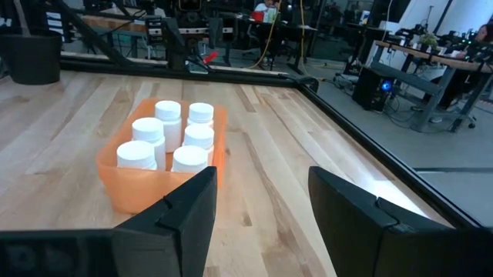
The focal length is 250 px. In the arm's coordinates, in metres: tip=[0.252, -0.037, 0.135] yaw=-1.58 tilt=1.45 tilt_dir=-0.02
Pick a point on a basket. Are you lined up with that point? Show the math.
Basket: pixel (137, 187)
Spot straight below the gripper: below the picture
Gap right in the picture ≈ -0.103 m
Gap up in the picture ≈ 0.100 m
Picture right, in the arm's axes = (cos(yaw), sin(yaw)) = (cos(-1.58), sin(-1.58)) = (-0.009, -1.000)
Picture up, in the arm's axes = (-sin(yaw), cos(yaw)) = (1.000, -0.009)
Move = gap right × picture right + gap up × picture up = -0.103 × (-0.009, -1.000) + 0.100 × (1.000, -0.009) = (0.101, 0.102) m
New position = tip + move = (0.252, -0.037) + (0.101, 0.102) = (0.353, 0.065) m
Distance to move = √(0.101² + 0.102²) = 0.144 m
Lined up (within 0.02 m)? 0.144 ≥ 0.02, so no
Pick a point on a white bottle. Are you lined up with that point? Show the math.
White bottle: pixel (166, 111)
Spot straight below the gripper: below the picture
Gap right in the picture ≈ -0.109 m
Gap up in the picture ≈ 0.225 m
Picture right, in the arm's axes = (cos(yaw), sin(yaw)) = (cos(-1.58), sin(-1.58)) = (-0.009, -1.000)
Picture up, in the arm's axes = (-sin(yaw), cos(yaw)) = (1.000, -0.009)
Move = gap right × picture right + gap up × picture up = -0.109 × (-0.009, -1.000) + 0.225 × (1.000, -0.009) = (0.226, 0.107) m
New position = tip + move = (0.252, -0.037) + (0.226, 0.107) = (0.478, 0.070) m
Distance to move = √(0.226² + 0.107²) = 0.250 m
Lined up (within 0.02 m)? 0.250 ≥ 0.02, so no
